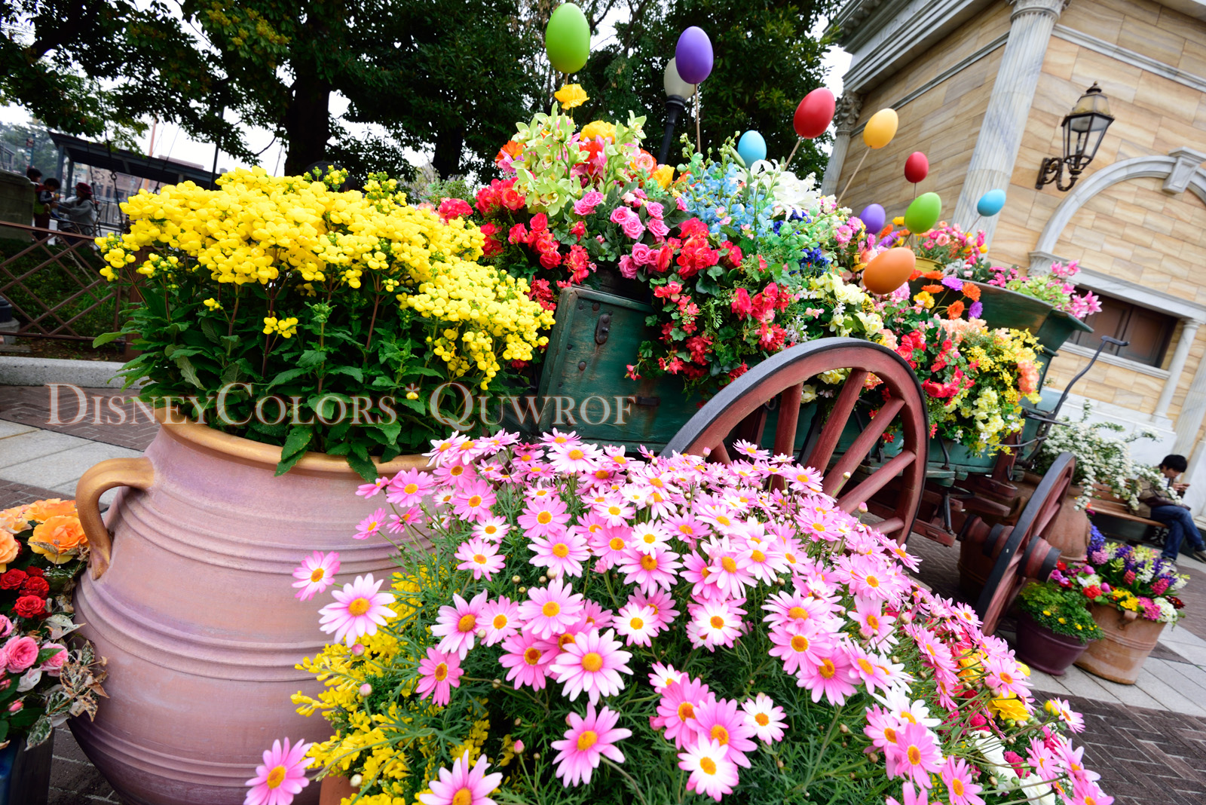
Prompt: How big is the yellow flower cluster at (335, 258) along its longest side? Use metres.
Response: 0.94

Prompt: In terms of depth, which comes first from the camera: the yellow flower cluster at (335, 258) or the red wagon wheel at (825, 445)?
Response: yellow flower cluster

Prompt: Find the depth of the purple planter pot at (1046, 647). Use metres.
Response: 3.07

Prompt: Before I do anything, I need to know how wide the potted plant at (1127, 606) is. Use metres.
Response: 0.48

Prompt: distance camera the potted plant at (1127, 606)
Use metres.
Response: 3.12

